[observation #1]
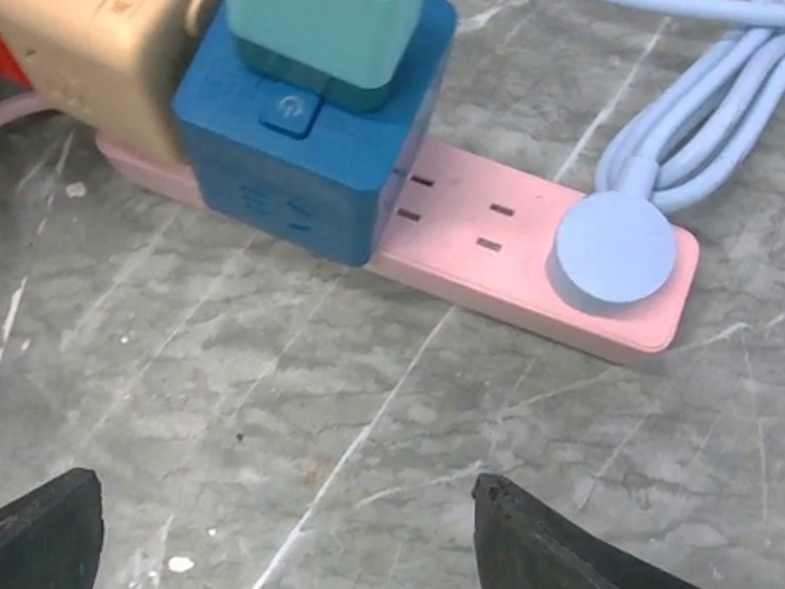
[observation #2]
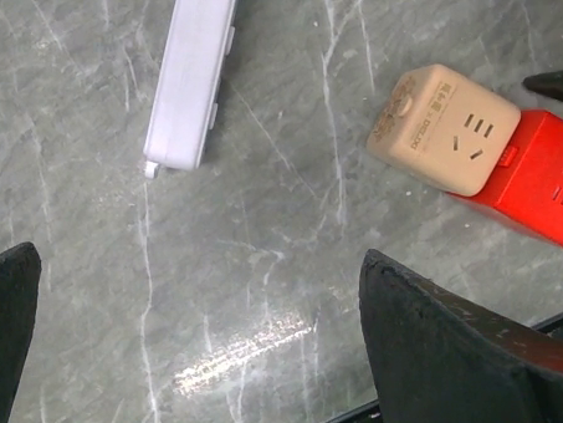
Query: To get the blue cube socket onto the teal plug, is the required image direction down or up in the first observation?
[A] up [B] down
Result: [A]
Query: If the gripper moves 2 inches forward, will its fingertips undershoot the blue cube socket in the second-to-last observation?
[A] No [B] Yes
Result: [B]
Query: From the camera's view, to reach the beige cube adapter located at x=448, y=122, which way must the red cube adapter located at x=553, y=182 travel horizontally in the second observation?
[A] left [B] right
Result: [A]
